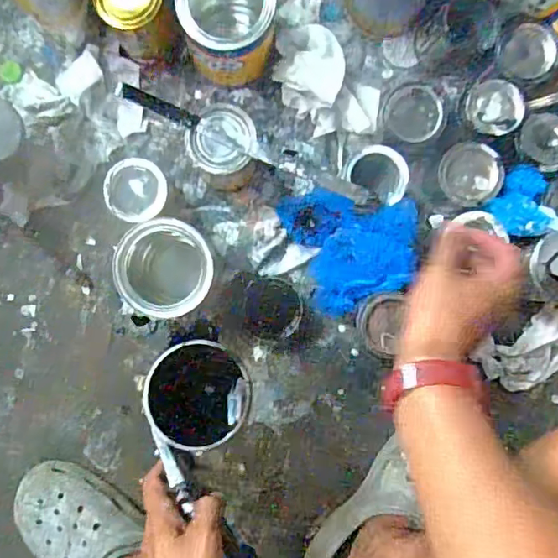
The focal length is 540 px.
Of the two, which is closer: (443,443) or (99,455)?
(443,443)

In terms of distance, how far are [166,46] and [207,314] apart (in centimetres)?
33.9

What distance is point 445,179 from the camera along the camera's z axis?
25.50 inches

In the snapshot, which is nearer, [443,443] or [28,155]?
[443,443]

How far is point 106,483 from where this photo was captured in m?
0.667

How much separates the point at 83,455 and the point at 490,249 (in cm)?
54.4

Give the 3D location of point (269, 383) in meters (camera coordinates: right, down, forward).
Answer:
(-0.012, 0.136, 0.701)

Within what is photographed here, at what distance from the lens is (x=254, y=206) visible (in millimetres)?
700

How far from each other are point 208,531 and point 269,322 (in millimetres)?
322

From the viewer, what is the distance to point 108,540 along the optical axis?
0.619 metres

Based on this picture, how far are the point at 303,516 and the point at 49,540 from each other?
31.4 cm

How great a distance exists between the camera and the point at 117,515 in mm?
637

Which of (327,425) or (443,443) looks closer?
(443,443)

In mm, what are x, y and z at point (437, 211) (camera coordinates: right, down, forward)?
(202, -86, 708)

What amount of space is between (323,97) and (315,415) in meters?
0.394

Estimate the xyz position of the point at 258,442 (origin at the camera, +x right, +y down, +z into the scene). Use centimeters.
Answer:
(-2.8, 21.3, 70.2)

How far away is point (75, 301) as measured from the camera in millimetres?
694

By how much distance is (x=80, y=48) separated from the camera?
0.671 m

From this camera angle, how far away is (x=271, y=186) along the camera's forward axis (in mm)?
701

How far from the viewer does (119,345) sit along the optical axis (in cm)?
69.8

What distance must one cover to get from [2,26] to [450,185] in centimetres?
59.7
